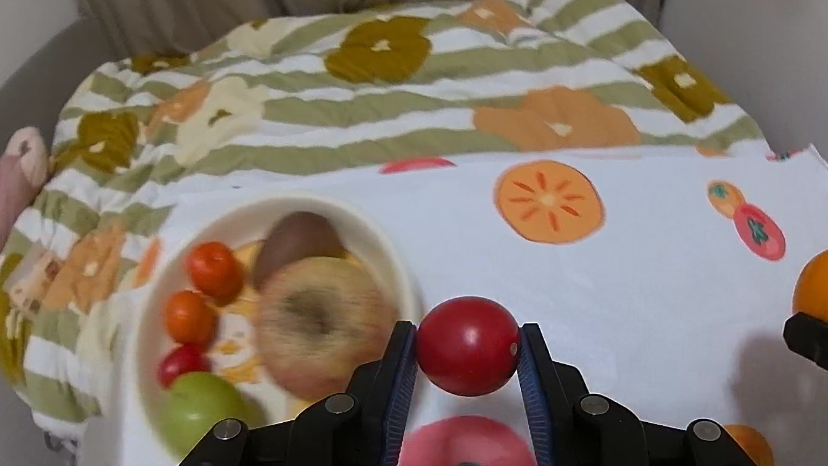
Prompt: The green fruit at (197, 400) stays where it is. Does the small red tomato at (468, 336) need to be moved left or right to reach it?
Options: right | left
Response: left

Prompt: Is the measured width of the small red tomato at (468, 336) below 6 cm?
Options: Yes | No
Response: Yes

